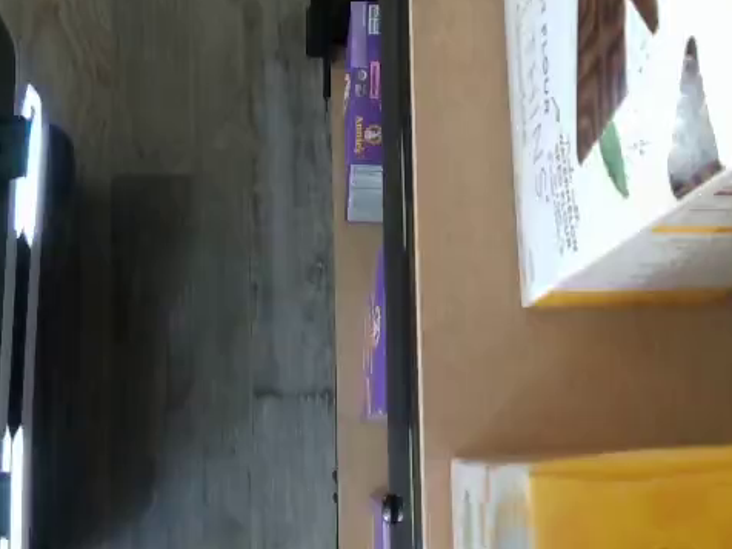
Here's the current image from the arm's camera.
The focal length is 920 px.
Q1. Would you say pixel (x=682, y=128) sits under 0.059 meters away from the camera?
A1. no

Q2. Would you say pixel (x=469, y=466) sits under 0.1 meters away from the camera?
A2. no

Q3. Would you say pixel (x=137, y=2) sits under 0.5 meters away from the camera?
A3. no

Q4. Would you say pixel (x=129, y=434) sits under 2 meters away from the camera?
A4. yes

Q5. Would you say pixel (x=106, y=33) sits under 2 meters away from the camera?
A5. yes

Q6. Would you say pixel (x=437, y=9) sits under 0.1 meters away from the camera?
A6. no

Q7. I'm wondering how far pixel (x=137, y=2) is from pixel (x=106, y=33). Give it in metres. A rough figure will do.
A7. 0.05 meters

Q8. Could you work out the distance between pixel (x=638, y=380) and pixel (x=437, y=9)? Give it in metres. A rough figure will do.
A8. 0.12 meters

